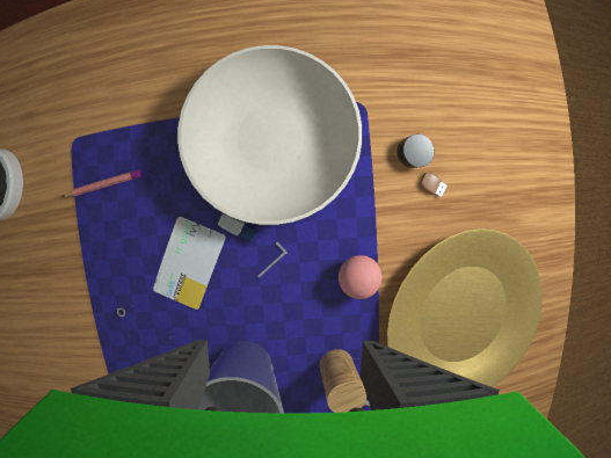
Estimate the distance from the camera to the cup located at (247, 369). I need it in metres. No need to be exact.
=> 0.29
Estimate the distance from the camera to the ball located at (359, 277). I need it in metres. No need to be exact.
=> 0.33
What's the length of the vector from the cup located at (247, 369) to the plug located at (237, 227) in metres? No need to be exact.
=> 0.13
